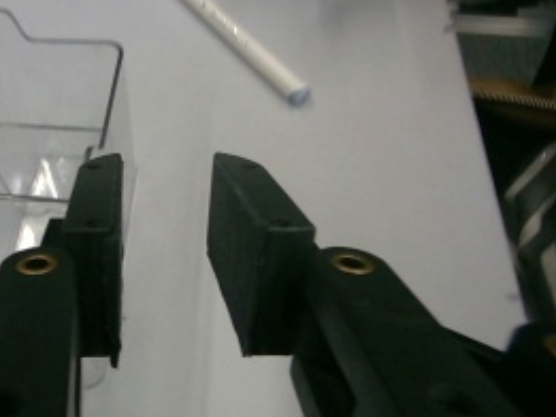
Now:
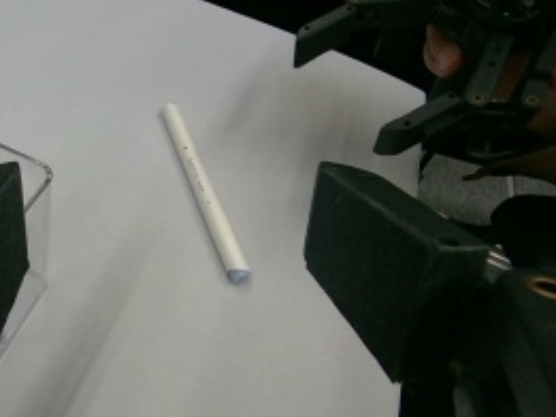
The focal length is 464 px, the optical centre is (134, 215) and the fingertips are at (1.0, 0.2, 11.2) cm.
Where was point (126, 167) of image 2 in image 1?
[157, 43]
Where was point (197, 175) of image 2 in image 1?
[225, 23]
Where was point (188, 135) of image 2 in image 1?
out of view
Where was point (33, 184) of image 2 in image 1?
[106, 65]
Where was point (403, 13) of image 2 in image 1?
out of view
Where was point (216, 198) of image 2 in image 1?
[251, 37]
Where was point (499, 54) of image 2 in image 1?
out of view
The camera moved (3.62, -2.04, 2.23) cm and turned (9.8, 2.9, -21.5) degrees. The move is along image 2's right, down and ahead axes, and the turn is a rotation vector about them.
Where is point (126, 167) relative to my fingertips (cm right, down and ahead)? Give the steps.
Match in image 1: (157, 43)
Lens distortion: small
Without the rotation = (157, 43) rotated by (-9.8, -2.9, 21.5) degrees = (178, 142)
Disparity in x = 178 − 126 = 52 px
Pixels from centre = 178 − 134 = 44 px
Depth = (focal length × move right − pixels from centre × move ahead) / disparity = (464 × 3.62 − 44 × 2.23) / 52 = (1679.68 − 98.12) / 52 = 1581.56 / 52 = 30.4 cm
Right of the camera = (x − centre x) × depth / focal length = (126 − 134) × 30.4 / 464 = -0.5 cm
Down from the camera = (y − centre y) × depth / focal length = (167 − 215) × 30.4 / 464 = -3.1 cm
Offset = (right, down, depth) − fingertips = (-0.5, -3.1, 30.4) − (1.0, 0.2, 11.2) = (-1.5, -3.3, 19.2) cm
Between the fingers? no
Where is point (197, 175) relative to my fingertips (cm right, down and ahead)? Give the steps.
Match in image 1: (225, 23)
Lens distortion: small
Without the rotation = (225, 23) rotated by (-9.8, -2.9, 21.5) degrees = (244, 149)
Disparity in x = 244 − 197 = 47 px
Pixels from centre = 244 − 134 = 110 px
Depth = (focal length × move right − pixels from centre × move ahead) / disparity = (464 × 3.62 − 110 × 2.23) / 47 = (1679.68 − 245.3) / 47 = 1434.38 / 47 = 30.5 cm
Right of the camera = (x − centre x) × depth / focal length = (197 − 134) × 30.5 / 464 = 4.1 cm
Down from the camera = (y − centre y) × depth / focal length = (175 − 215) × 30.5 / 464 = -2.6 cm
Offset = (right, down, depth) − fingertips = (4.1, -2.6, 30.5) − (1.0, 0.2, 11.2) = (3.1, -2.8, 19.3) cm
Between the fingers? no
